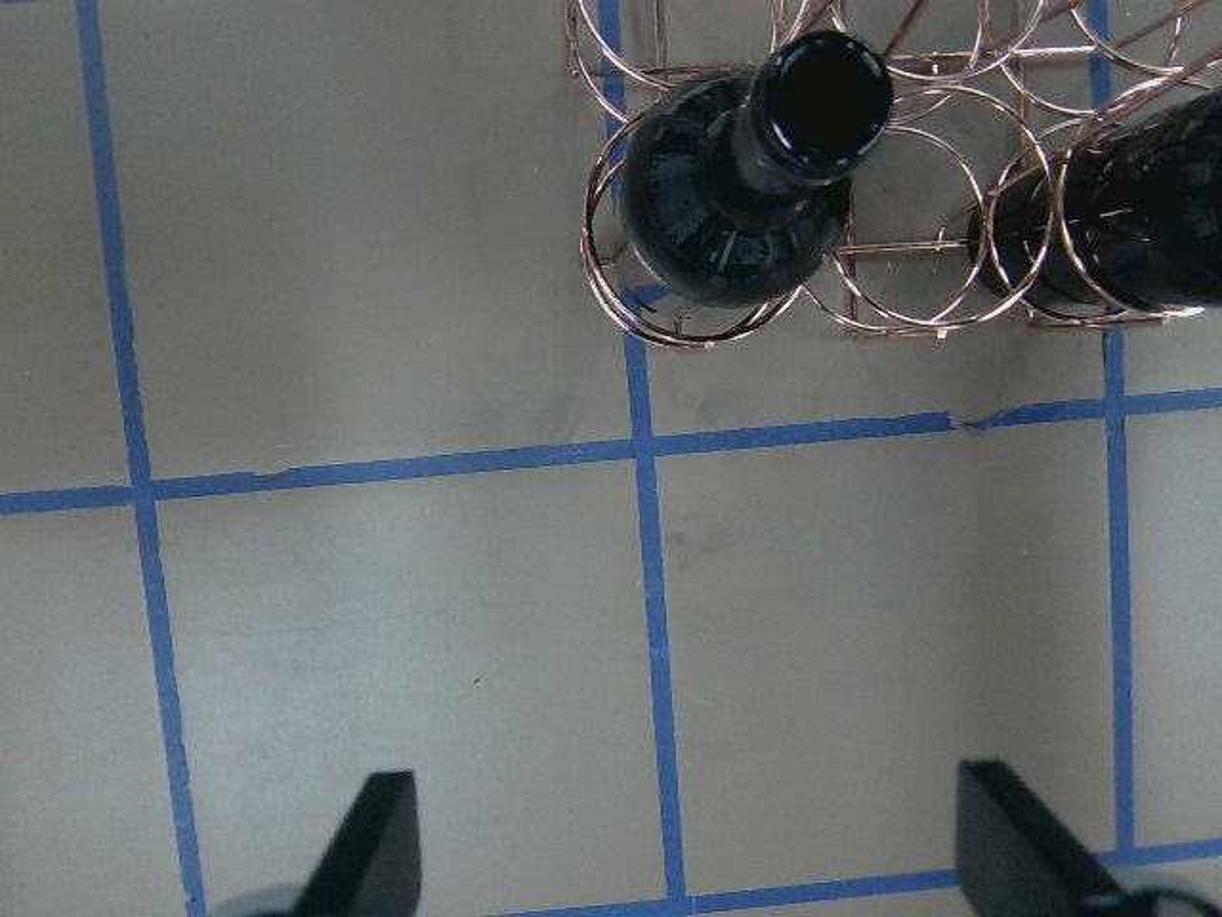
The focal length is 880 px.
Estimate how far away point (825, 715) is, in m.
0.45
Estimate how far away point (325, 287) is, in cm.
42.3
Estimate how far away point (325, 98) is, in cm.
41.5
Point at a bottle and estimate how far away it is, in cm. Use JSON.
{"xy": [739, 161], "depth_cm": 20.8}
